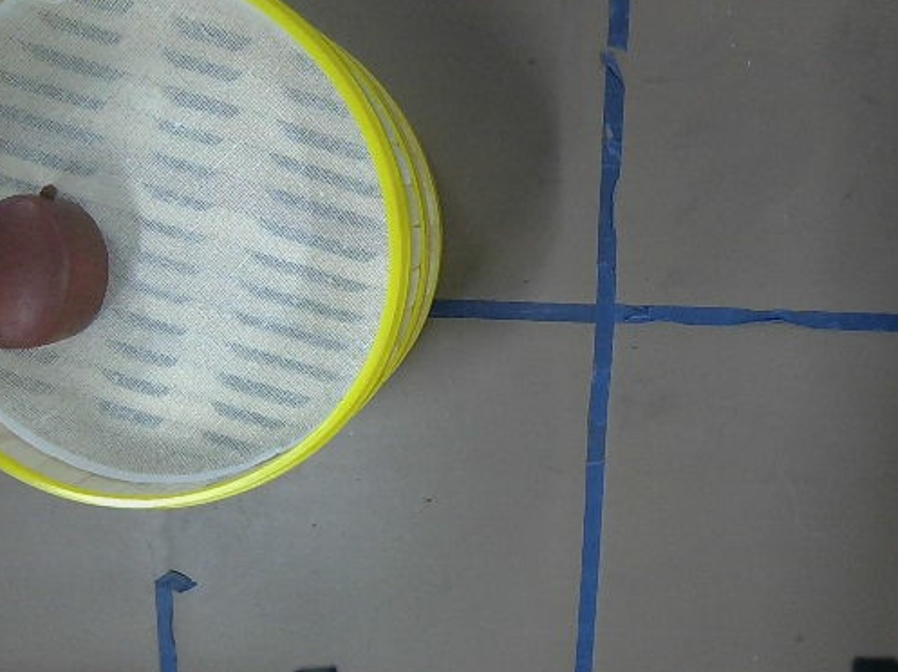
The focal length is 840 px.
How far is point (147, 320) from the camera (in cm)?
36.2
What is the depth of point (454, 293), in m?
0.448
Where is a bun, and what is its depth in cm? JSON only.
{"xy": [35, 271], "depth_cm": 32.4}
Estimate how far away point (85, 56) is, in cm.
33.5
